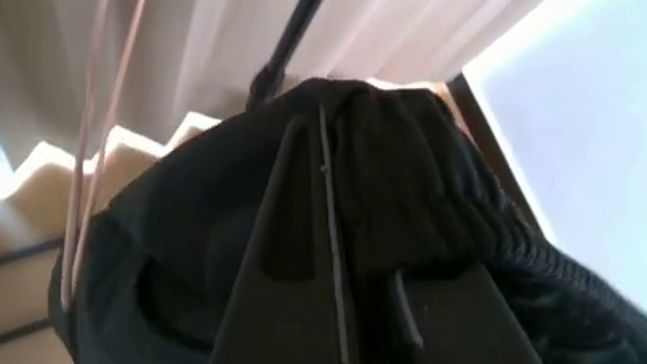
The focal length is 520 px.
<question>Where along the depth axis is the surface at [508, 0], counting from the camera?</question>
<answer>4.4 feet.</answer>
<question>What's the z-distance of the surface at [495, 82] from the camera?</question>
<answer>5.4 feet.</answer>
<question>Compute the depth of the surface at [535, 183] in camera coordinates.</question>
<answer>5.3 feet.</answer>
<question>Next: the surface at [510, 169] or the surface at [642, 130], which is closer to the camera?</question>
<answer>The surface at [642, 130].</answer>
<question>How far back from the lens is the surface at [37, 143]?</question>
<answer>3.9 feet.</answer>
<question>Determine whether the surface at [617, 194] is positioned at a distance of less than 3 feet from the camera. Reply YES or NO.</question>
<answer>NO.</answer>
